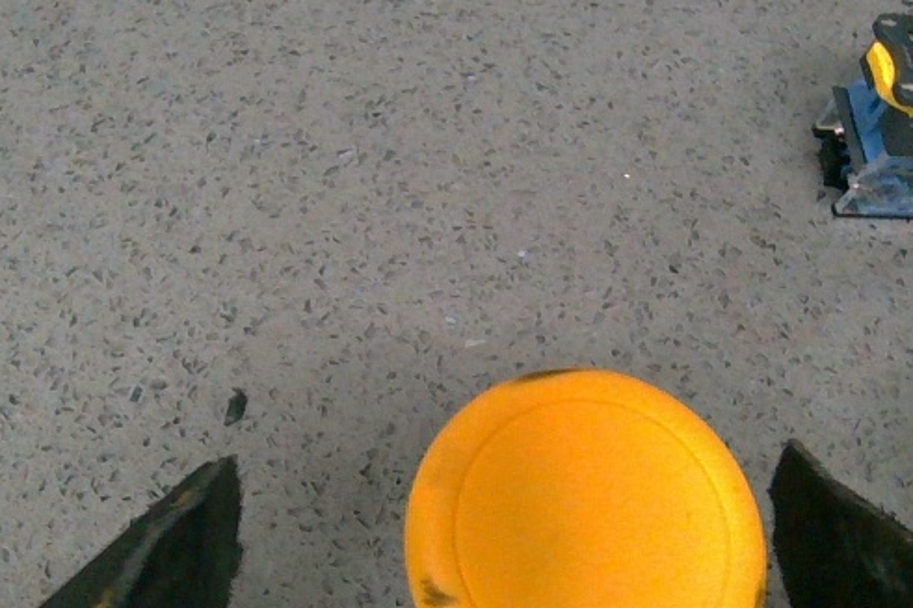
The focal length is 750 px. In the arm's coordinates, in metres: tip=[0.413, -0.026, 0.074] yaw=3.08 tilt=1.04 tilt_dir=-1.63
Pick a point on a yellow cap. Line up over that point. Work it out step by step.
Yellow cap: at (582, 556)
Where the gripper would land: (490, 475)
Error right in the picture ≈ 0.007 m
Error up in the picture ≈ -0.016 m
Picture right, in the arm's axes = (cos(yaw), sin(yaw)) = (cos(3.08), sin(3.08)) = (-0.998, 0.062)
Picture up, in the arm's axes = (-sin(yaw), cos(yaw)) = (-0.062, -0.998)
Move = error right · picture right + error up · picture up = 0.007 · (-0.998, 0.062) + (-0.016) · (-0.062, -0.998) = (-0.006, 0.016) m
Target = tip + move = (0.413, -0.026) + (-0.006, 0.016) = (0.407, -0.010) m
Distance to move = √((-0.006)² + 0.016²) = 0.017 m
Lined up before moving (within 0.02 m)? 0.017 < 0.02, so yes
